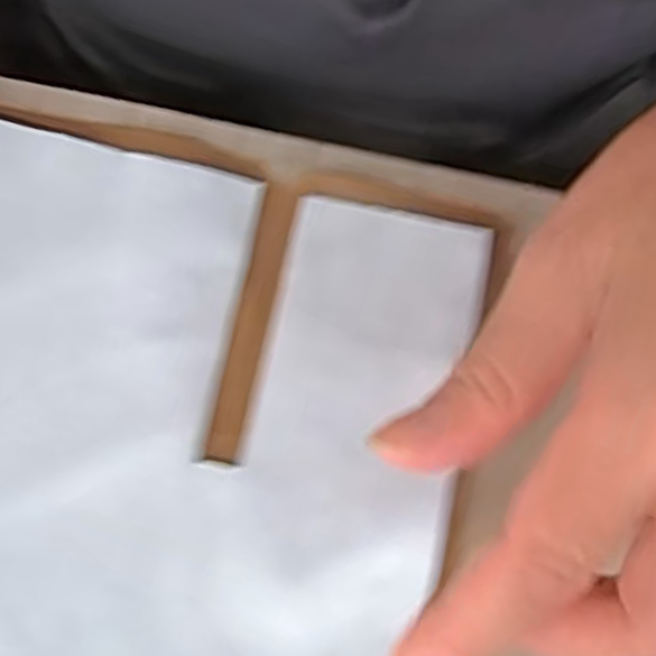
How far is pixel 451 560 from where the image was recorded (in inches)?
9.95

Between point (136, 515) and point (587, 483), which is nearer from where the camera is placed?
point (587, 483)

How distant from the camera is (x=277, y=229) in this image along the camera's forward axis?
277 mm

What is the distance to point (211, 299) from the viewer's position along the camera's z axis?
266 mm

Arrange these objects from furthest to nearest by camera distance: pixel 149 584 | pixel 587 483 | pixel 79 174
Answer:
pixel 79 174 → pixel 149 584 → pixel 587 483

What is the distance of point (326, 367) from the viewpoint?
266 millimetres

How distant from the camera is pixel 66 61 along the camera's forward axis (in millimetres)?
353

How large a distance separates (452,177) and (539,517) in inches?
5.74

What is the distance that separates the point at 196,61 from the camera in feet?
1.126

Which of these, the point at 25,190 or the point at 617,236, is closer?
the point at 617,236

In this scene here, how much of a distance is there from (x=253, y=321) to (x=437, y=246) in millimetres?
64

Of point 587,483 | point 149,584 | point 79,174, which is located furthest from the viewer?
point 79,174

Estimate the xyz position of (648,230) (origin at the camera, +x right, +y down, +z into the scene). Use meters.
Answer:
(0.064, -0.020, 0.181)

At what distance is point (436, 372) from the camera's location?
10.44 inches

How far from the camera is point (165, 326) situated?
26.2 centimetres

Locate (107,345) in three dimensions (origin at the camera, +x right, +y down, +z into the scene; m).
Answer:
(-0.068, 0.005, 0.258)

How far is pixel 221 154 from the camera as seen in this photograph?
28.1 cm

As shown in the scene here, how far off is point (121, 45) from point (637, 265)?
0.802 ft

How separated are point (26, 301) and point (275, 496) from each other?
97 millimetres

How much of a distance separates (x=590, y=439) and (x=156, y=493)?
131 millimetres

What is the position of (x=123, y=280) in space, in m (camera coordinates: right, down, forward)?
(-0.064, -0.015, 0.263)

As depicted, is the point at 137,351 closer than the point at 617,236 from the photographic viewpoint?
No

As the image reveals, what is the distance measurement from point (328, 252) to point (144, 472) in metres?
0.090
